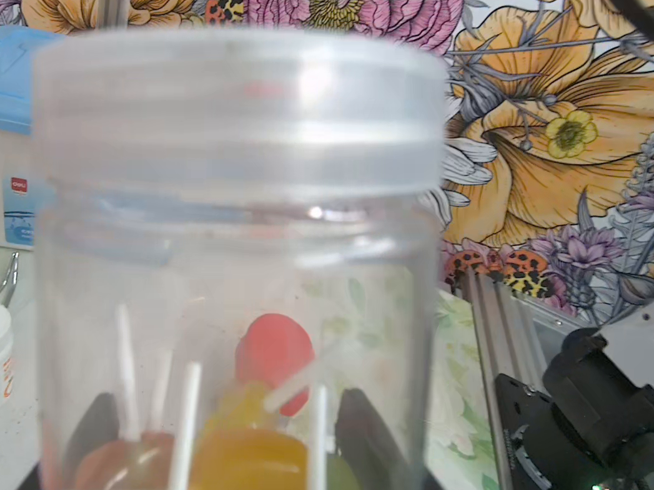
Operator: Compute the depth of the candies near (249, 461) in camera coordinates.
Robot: 2.9 inches.
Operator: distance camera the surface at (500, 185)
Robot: 28.3 inches.
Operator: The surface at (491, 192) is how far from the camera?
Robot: 28.6 inches.
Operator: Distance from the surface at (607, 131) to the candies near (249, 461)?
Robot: 28.3 inches.
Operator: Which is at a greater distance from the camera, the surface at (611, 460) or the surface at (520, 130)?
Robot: The surface at (520, 130).
